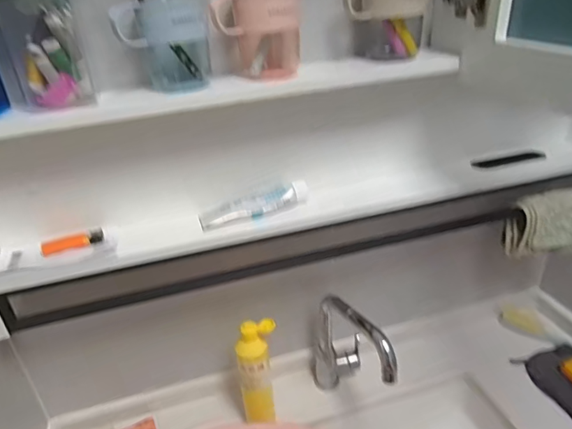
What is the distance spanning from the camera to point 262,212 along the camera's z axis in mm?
663

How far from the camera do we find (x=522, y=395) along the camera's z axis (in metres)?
0.832

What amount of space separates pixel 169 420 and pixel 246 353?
247mm

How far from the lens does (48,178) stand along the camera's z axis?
608mm

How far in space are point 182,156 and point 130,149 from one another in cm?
7.3

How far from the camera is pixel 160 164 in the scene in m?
0.643

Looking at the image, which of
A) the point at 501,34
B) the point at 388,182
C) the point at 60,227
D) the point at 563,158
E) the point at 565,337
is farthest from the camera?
the point at 565,337

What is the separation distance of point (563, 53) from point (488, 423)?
0.661 metres

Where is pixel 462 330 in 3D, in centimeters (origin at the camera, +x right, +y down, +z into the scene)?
(39.0, 25.9, 101.1)

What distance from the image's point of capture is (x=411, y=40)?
62.4cm

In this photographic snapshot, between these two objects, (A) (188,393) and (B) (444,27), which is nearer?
(B) (444,27)

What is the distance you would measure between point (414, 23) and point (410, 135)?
6.37 inches

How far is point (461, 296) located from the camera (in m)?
1.027

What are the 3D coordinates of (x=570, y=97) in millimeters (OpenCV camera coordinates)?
(326, -134, 536)

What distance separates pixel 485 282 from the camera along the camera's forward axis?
3.361 ft

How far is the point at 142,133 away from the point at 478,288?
79.8cm

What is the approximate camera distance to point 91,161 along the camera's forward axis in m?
0.622

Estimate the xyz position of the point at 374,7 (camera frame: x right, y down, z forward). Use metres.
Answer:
(0.114, -0.271, 0.604)

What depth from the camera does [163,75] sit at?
56.1cm

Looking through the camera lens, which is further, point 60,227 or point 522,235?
point 522,235

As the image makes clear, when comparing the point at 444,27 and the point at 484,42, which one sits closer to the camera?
the point at 484,42

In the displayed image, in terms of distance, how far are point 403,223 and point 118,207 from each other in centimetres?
48.3

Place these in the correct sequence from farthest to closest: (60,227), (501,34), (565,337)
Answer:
1. (565,337)
2. (60,227)
3. (501,34)
